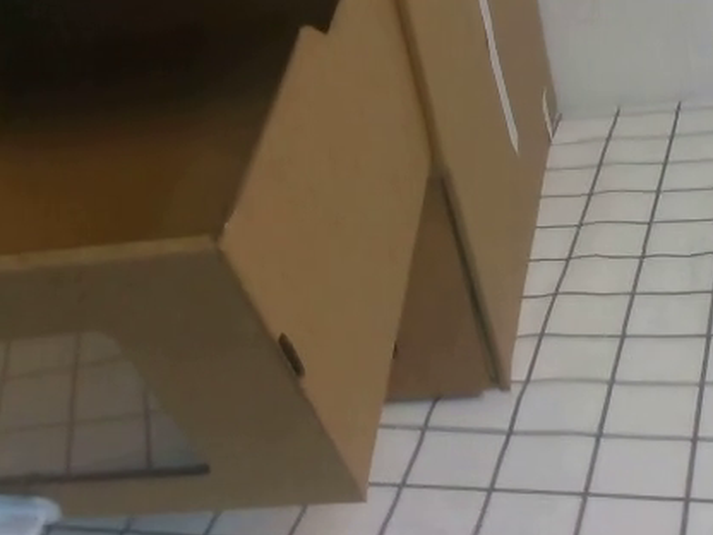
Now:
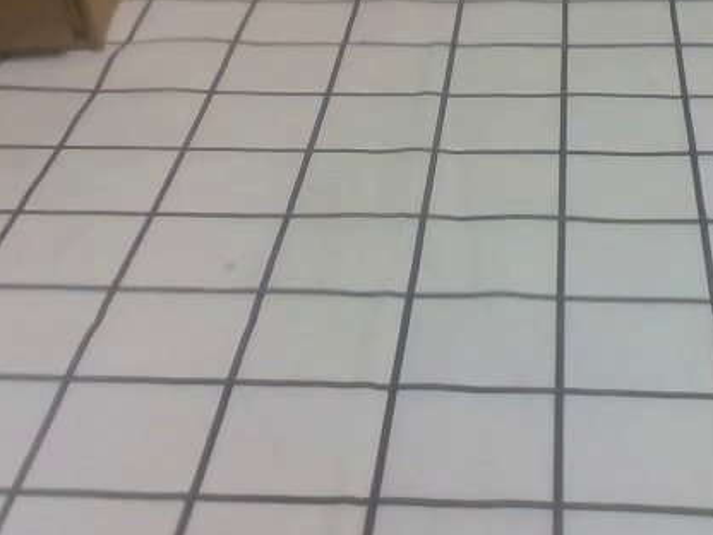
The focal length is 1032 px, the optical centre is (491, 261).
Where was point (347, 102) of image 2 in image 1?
[711, 448]
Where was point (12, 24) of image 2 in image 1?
[446, 378]
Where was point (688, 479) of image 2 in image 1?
out of view
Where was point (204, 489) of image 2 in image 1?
out of view
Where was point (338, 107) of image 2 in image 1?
[705, 453]
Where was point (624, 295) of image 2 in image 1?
out of view
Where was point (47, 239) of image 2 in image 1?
out of view
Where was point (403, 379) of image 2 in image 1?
out of view
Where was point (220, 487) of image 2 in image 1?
out of view
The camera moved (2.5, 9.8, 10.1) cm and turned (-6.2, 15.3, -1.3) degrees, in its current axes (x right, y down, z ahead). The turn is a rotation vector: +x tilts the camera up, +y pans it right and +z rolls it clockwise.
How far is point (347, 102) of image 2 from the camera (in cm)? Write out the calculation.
Match in image 1: (711, 448)
Lens distortion: small
Without the rotation = (711, 448) rotated by (6.2, -15.3, 1.3) degrees = (428, 333)
Disparity in y = 333 - 102 = 231 px
Pixels from centre = 333 - 261 = 72 px
Depth = (focal length * move down - pixels from centre * move ahead) / disparity = (1032 * 9.8 - 72 * 10.1) / 231 = (10113.6 - 727.2) / 231 = 9386.4 / 231 = 40.6 cm
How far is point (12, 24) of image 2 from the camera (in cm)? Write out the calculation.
Match in image 1: (446, 378)
Lens distortion: small
Without the rotation = (446, 378) rotated by (6.2, -15.3, 1.3) degrees = (159, 264)
Disparity in y = 264 - 24 = 240 px
Pixels from centre = 264 - 261 = 3 px
Depth = (focal length * move down - pixels from centre * move ahead) / disparity = (1032 * 9.8 - 3 * 10.1) / 240 = (10113.6 - 30.3) / 240 = 10083.3 / 240 = 42.0 cm
